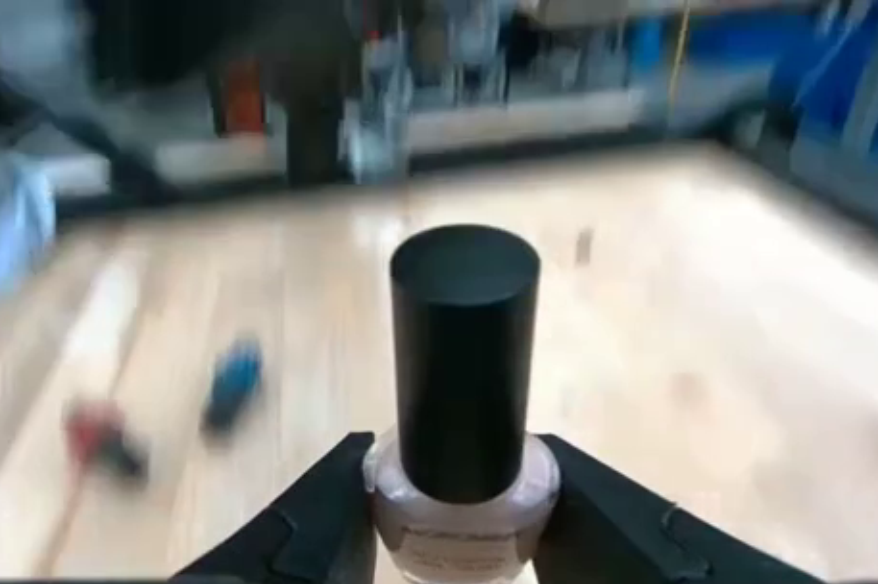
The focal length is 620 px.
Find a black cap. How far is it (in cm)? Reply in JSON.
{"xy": [465, 267], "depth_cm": 7.0}
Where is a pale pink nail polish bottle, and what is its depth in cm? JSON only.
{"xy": [462, 473], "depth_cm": 7.8}
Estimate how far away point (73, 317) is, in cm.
42.5
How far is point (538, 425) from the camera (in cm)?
30.0
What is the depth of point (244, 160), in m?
0.60
